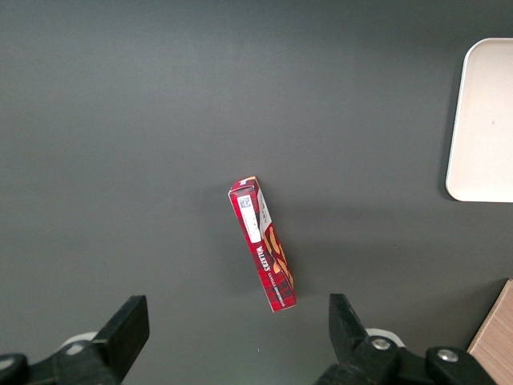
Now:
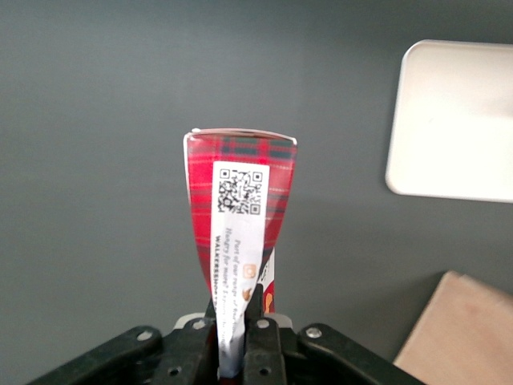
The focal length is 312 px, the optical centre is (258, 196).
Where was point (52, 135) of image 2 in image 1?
[95, 157]
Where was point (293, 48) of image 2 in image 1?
[345, 53]
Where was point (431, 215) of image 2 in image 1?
[493, 220]
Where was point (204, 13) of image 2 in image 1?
[250, 20]
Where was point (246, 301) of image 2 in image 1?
moved
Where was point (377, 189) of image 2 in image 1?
[436, 196]
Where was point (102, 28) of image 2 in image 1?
[142, 43]
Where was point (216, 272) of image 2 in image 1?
moved
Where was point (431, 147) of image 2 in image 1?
[494, 150]
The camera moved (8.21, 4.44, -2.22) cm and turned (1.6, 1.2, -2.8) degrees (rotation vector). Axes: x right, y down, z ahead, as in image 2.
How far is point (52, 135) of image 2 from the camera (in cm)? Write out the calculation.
Match in image 1: (95, 157)
Lens distortion: small
Without the rotation = (95, 157) rotated by (-1.6, -1.2, 2.8) degrees = (89, 157)
Disparity in x = 89 − 52 = 37 px
Pixels from centre = 89 − 258 = -169 px
Depth = (focal length × move right − pixels from centre × move ahead) ÷ disparity = (312 × 8.21 − (-169) × (-2.22)) ÷ 37 = (2561.52 − 375.18) ÷ 37 = 2186.34 ÷ 37 = 59.1 cm
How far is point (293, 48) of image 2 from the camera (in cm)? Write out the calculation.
Match in image 1: (345, 53)
Lens distortion: small
Without the rotation = (345, 53) rotated by (-1.6, -1.2, 2.8) degrees = (344, 68)
Disparity in x = 344 − 293 = 51 px
Pixels from centre = 344 − 258 = 86 px
Depth = (focal length × move right − pixels from centre × move ahead) ÷ disparity = (312 × 8.21 − 86 × (-2.22)) ÷ 51 = (2561.52 − (-190.92)) ÷ 51 = 2752.44 ÷ 51 = 54.0 cm
